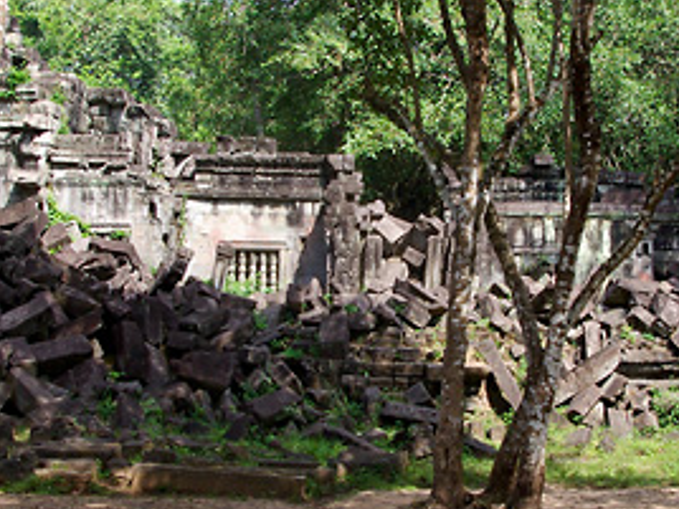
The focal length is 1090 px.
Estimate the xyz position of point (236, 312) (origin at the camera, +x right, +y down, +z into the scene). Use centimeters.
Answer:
(-131, 75, 1397)

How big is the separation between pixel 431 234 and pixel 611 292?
322cm

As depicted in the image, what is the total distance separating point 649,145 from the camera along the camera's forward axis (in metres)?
26.9

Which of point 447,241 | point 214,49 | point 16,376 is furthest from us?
point 214,49

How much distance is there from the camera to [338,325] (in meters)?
14.4

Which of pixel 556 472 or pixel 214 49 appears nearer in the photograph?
pixel 556 472

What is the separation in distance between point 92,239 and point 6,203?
1.56 m

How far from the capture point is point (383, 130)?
25723 mm

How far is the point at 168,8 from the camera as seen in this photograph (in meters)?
50.6

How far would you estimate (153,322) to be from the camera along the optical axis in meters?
12.8

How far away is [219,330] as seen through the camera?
13357mm

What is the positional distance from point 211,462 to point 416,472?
233 centimetres

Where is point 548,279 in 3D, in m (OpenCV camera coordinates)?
(3.37, 0.41, 17.47)

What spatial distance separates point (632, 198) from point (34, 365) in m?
12.6

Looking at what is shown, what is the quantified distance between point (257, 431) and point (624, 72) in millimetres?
18517

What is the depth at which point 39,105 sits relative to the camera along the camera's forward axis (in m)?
16.4

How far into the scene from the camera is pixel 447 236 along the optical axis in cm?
1869

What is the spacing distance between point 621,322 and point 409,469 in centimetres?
699

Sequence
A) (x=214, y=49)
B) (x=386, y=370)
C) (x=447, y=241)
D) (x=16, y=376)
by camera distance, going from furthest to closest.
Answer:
(x=214, y=49) → (x=447, y=241) → (x=386, y=370) → (x=16, y=376)

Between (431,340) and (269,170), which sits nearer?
(431,340)

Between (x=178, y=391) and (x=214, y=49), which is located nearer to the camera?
(x=178, y=391)

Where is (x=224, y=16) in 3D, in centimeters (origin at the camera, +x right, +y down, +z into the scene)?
(-315, -654, 2999)

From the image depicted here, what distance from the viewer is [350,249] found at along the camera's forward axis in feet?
58.1
